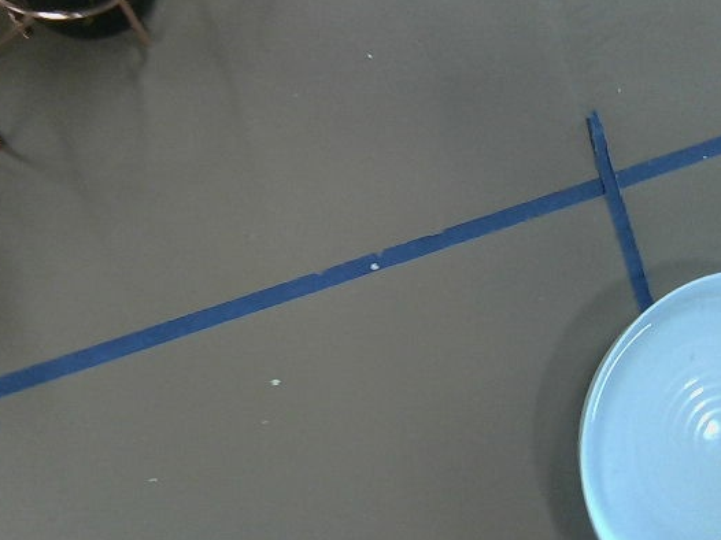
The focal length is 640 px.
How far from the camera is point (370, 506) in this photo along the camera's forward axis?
33.0 centimetres

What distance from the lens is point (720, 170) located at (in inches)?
14.19

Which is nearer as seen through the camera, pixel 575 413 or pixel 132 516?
pixel 132 516

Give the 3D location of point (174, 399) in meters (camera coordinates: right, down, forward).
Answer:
(-0.093, 0.065, 0.318)

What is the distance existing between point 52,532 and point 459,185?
0.886 feet

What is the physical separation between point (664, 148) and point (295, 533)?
0.944 ft

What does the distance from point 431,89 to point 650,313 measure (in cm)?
16.4

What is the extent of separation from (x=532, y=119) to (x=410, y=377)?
6.03 inches

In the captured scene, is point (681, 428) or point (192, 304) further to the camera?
point (681, 428)

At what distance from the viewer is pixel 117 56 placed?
318 mm

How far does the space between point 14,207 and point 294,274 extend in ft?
0.46

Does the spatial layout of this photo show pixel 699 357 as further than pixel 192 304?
Yes

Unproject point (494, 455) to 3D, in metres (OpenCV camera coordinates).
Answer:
(0.071, 0.099, 0.339)

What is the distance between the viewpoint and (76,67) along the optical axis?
1.034 feet

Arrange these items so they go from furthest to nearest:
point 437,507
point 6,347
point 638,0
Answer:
point 638,0
point 437,507
point 6,347

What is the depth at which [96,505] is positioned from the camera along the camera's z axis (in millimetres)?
312

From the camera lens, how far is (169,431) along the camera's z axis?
12.49 inches

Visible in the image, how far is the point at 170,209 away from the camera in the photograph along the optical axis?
1.049 feet

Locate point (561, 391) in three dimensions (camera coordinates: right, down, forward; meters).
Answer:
(0.108, 0.066, 0.345)

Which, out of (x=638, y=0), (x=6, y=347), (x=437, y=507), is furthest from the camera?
(x=638, y=0)

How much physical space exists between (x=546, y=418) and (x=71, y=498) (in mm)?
247

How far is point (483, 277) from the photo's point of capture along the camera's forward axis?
0.34 metres

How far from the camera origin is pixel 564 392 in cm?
34.5
